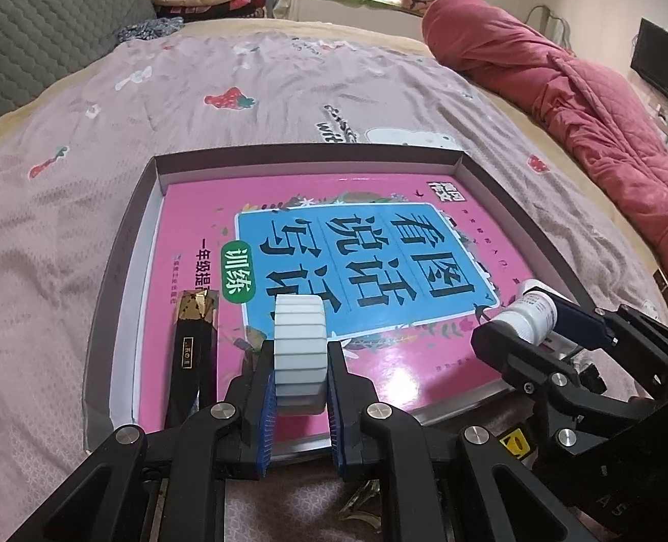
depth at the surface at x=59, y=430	3.7 in
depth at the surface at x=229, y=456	2.5 in
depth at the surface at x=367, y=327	6.8 in
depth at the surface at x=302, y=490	4.7 in
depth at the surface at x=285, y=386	3.9 in
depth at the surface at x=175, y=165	9.0 in
